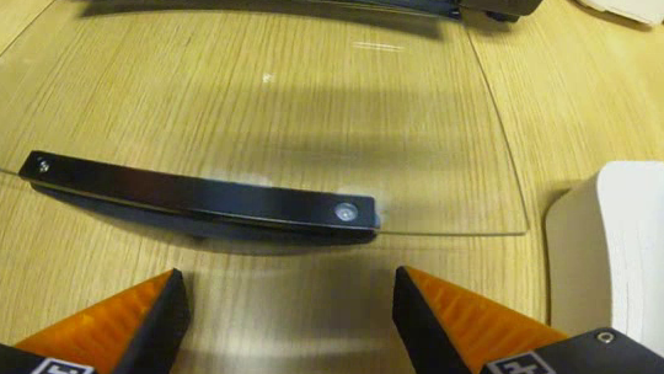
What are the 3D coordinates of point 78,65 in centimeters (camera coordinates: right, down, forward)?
(-15.2, -7.8, 19.6)

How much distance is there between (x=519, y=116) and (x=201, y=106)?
0.577 ft

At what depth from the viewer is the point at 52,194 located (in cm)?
16.2

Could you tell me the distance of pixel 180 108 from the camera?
19.1cm

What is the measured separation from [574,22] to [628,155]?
0.140 metres

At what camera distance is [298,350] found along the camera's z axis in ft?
0.492

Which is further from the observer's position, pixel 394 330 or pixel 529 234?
pixel 529 234

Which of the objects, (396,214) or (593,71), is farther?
(593,71)

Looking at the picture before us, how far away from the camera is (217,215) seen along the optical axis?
14.4 centimetres

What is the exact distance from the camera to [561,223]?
16.2 centimetres

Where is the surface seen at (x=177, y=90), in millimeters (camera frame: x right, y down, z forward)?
(-81, -57, 195)

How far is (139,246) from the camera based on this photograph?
6.27 inches

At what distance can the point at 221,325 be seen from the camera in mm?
151

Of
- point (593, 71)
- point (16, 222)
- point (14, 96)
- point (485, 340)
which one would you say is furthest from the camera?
point (593, 71)

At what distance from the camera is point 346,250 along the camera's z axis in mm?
170

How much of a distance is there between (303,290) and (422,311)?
0.179 feet

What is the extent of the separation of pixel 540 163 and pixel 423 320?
12.9cm

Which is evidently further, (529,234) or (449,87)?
(449,87)

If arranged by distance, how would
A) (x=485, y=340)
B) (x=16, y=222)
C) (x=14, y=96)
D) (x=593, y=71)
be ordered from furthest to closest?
1. (x=593, y=71)
2. (x=14, y=96)
3. (x=16, y=222)
4. (x=485, y=340)

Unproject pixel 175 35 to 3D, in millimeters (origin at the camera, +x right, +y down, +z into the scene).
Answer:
(-94, -103, 212)

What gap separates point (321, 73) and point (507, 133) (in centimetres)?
10.9

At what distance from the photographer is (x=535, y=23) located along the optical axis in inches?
9.93

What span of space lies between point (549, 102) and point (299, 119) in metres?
0.154
